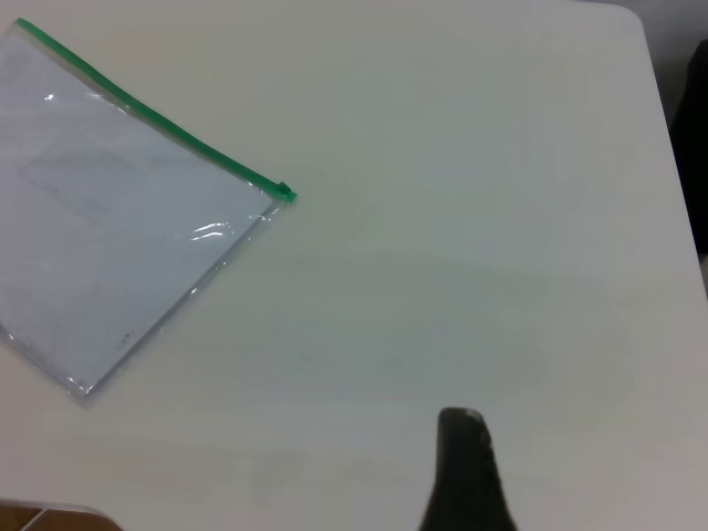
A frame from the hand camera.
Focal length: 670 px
The z-distance from the camera to the surface at x=431, y=409 is 0.488 m.
The distance of the surface at x=431, y=160 from the surface at x=431, y=409 is about 0.238 m.
From where the picture was taken, the surface at x=263, y=75 is about 0.664 m away.
In this image, the depth of the surface at x=90, y=336 is roughly 0.509 m.
Between the surface at x=431, y=160 and the surface at x=70, y=505, the nearer to the camera turns out to be the surface at x=70, y=505.
The photo places the surface at x=114, y=106 at a depth of 0.633 m.
The depth of the surface at x=459, y=154 is 0.621 m.
